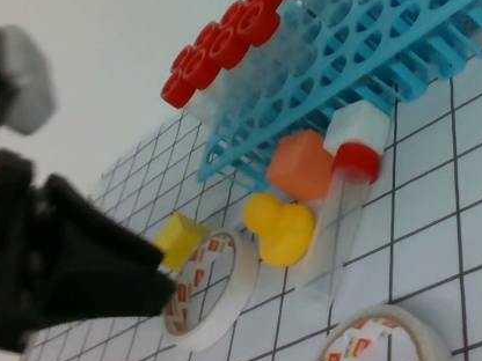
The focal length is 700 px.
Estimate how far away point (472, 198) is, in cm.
39.6
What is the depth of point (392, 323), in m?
0.36
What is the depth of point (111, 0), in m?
0.76
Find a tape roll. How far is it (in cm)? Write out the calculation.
Pixel: (194, 332)
Edge pixels: (183, 347), (239, 235)
Span in the image = √((239 - 183)² + (347 - 235)²) = 125 px
Real span ≈ 8.8 cm
Distance from the camera = focal length · real span / span in the image = 700 · 8.8 / 125 = 49.3 cm
